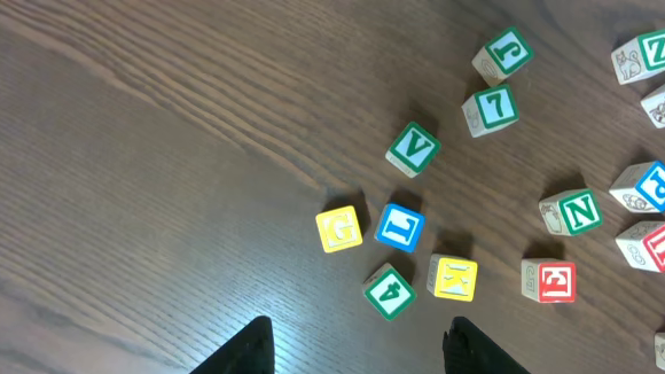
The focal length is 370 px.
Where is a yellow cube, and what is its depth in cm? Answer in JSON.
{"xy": [337, 223], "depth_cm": 28.3}
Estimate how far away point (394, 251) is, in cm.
31.3
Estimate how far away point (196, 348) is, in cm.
30.7
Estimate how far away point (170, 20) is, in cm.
31.5
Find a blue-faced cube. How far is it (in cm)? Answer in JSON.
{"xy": [401, 224], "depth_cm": 28.4}
